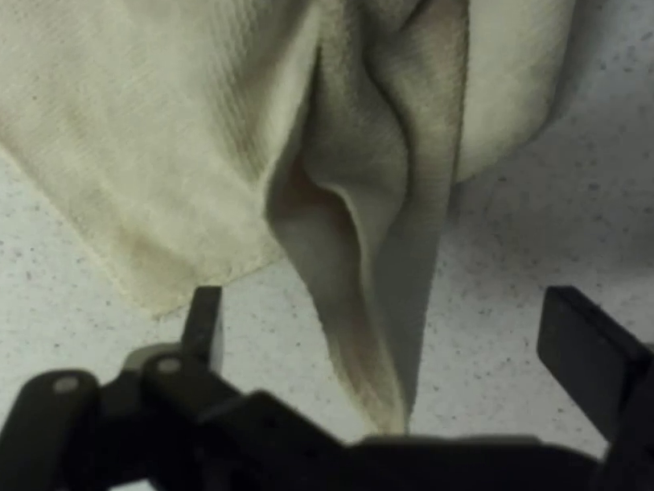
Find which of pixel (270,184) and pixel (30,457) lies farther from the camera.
pixel (270,184)
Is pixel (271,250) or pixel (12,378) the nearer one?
pixel (271,250)
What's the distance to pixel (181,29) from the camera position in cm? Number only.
13.1
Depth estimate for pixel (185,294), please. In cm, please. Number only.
20.7
